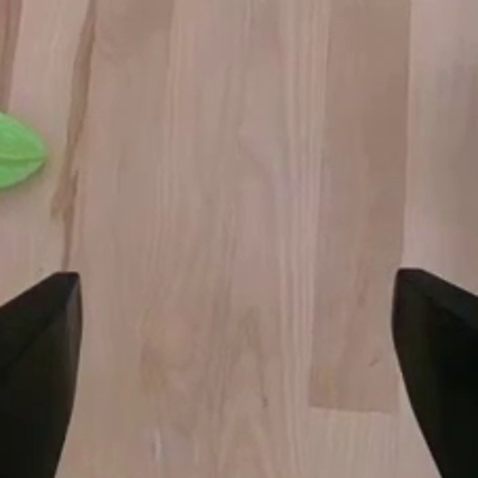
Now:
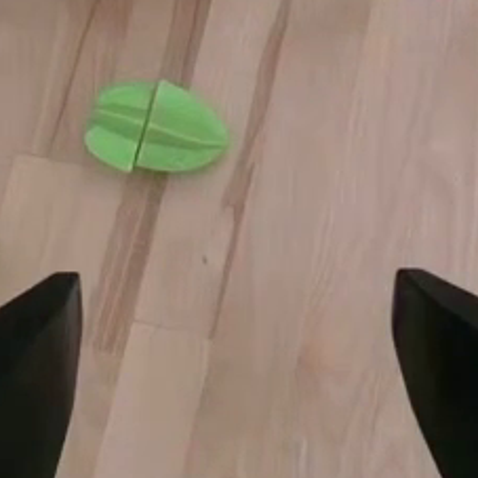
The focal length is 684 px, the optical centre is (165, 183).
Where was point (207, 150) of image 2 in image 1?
[24, 164]
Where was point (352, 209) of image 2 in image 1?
[177, 201]
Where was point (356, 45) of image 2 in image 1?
[164, 41]
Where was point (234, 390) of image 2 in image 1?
[84, 395]
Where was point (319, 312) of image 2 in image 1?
[156, 306]
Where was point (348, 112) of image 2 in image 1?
[163, 107]
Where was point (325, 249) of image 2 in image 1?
[155, 244]
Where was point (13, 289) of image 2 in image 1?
out of view
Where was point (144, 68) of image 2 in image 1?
out of view
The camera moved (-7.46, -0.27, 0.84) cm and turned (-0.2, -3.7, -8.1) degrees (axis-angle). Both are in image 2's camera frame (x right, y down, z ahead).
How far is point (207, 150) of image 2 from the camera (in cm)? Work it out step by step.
Match in image 1: (24, 164)
Lens distortion: small
Without the rotation = (24, 164) rotated by (0.2, 3.7, 8.1) degrees = (74, 145)
Shift in x = 74 - 207 = -133 px
Pixels from centre = 74 - 165 = -91 px
Depth = (focal length · move right - pixels from centre · move ahead) / shift = (684 · (-7.46) - (-91) · 0.84) / (-133) = (-5102.64 - (-76.44)) / (-133) = -5026.2 / (-133) = 37.8 cm
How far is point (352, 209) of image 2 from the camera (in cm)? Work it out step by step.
Match in image 1: (177, 201)
Lens distortion: small
Without the rotation = (177, 201) rotated by (0.2, 3.7, 8.1) degrees = (219, 203)
Shift in x = 219 - 352 = -133 px
Pixels from centre = 219 - 165 = 54 px
Depth = (focal length · move right - pixels from centre · move ahead) / shift = (684 · (-7.46) - 54 · 0.84) / (-133) = (-5102.64 - 45.36) / (-133) = -5148 / (-133) = 38.7 cm
